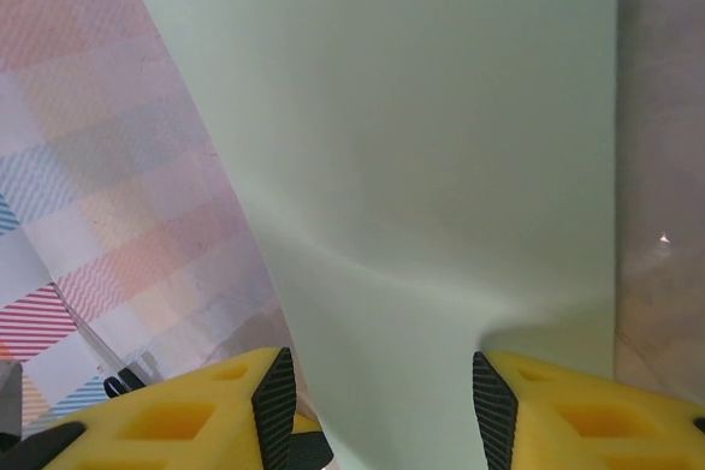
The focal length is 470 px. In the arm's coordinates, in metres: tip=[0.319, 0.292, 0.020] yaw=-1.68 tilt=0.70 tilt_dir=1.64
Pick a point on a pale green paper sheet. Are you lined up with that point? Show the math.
Pale green paper sheet: pixel (400, 77)
Going straight down, the gripper lands at: (424, 331)
Offset right in the image ~ -0.006 m
Offset up in the image ~ 0.055 m
Image right, in the arm's axes = (cos(yaw), sin(yaw)) = (cos(-1.68), sin(-1.68)) = (-0.109, -0.994)
Image up, in the arm's axes = (-sin(yaw), cos(yaw)) = (0.994, -0.109)
Move = offset right * image right + offset up * image up = -0.006 * (-0.109, -0.994) + 0.055 * (0.994, -0.109) = (0.055, 0.000) m
Goal = tip + move = (0.319, 0.292) + (0.055, 0.000) = (0.374, 0.292) m
Distance to move = sqrt(0.055**2 + 0.000**2) = 0.055 m
Lined up (within 0.02 m)? 0.055 >= 0.02, so no
